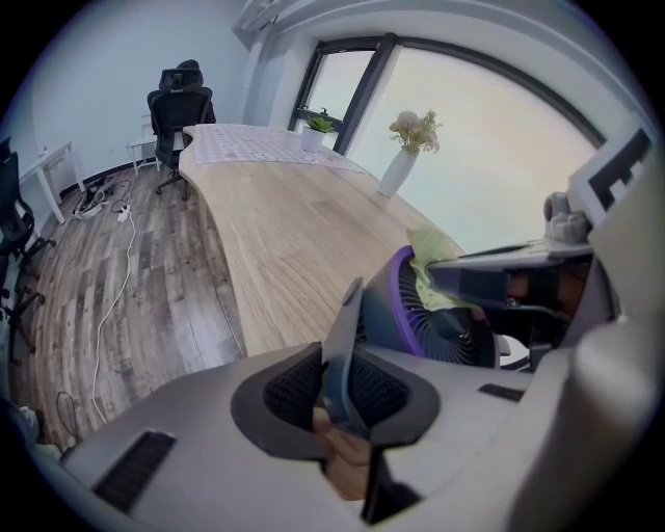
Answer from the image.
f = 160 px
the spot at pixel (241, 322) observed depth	13 cm
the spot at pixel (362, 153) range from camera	115 cm
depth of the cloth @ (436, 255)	13 cm
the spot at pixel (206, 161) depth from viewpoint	30 cm
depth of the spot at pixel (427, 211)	90 cm
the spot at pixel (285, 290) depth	17 cm
